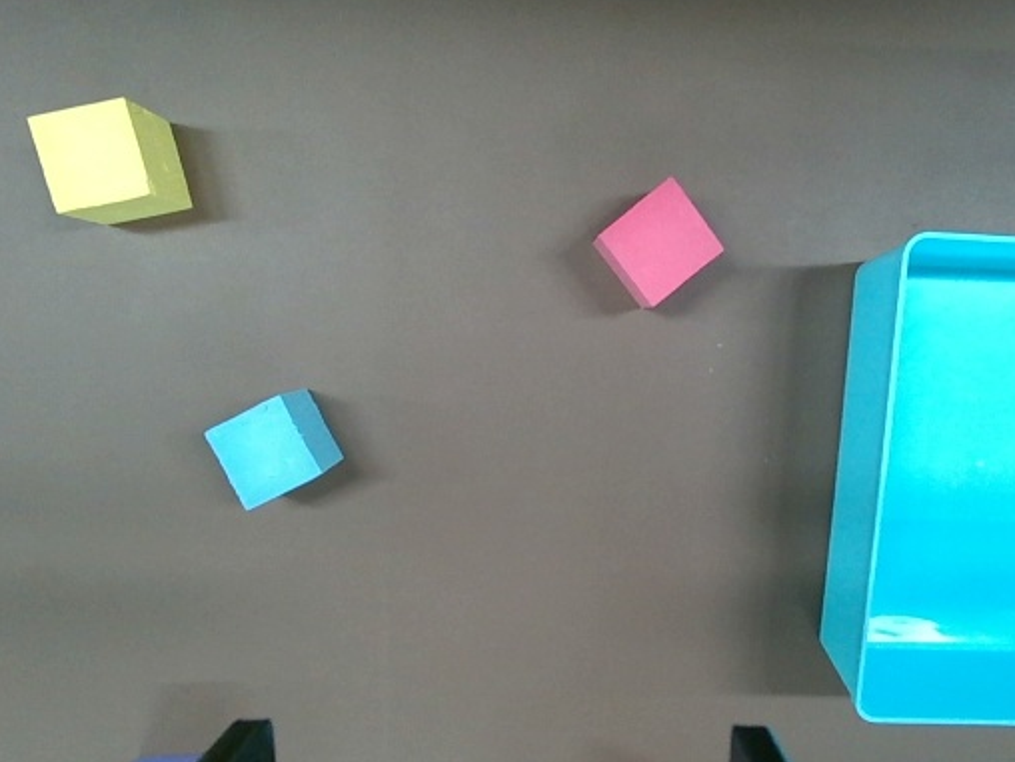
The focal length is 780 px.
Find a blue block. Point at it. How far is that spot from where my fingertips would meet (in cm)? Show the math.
Where the fingertips would meet: pixel (509, 742), depth ~ 16.4 cm
Blue block: pixel (278, 447), depth ~ 52.2 cm
Forward = object depth - fingertip depth = 52.2 - 16.4 = 35.8 cm
Right of the fingertips ~ -18.0 cm
Down from the fingertips ~ -6.9 cm
Straight-line distance = sqrt(forward**2 + right**2 + down**2) = sqrt(35.8**2 + (-18.0)**2 + (-6.9)**2) = 40.7 cm
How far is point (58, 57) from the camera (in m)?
0.53
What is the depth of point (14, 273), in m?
0.55
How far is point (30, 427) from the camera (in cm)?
57.4
